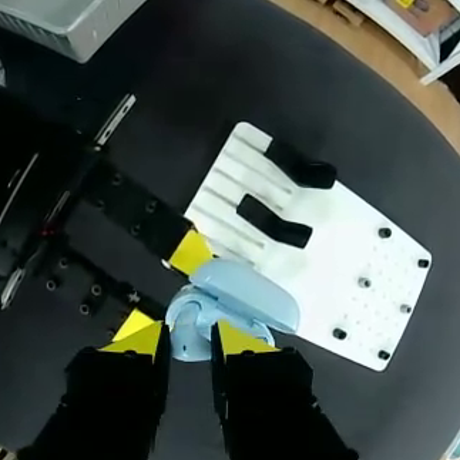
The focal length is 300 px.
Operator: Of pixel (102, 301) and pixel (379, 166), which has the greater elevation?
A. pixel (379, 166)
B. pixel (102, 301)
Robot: B. pixel (102, 301)
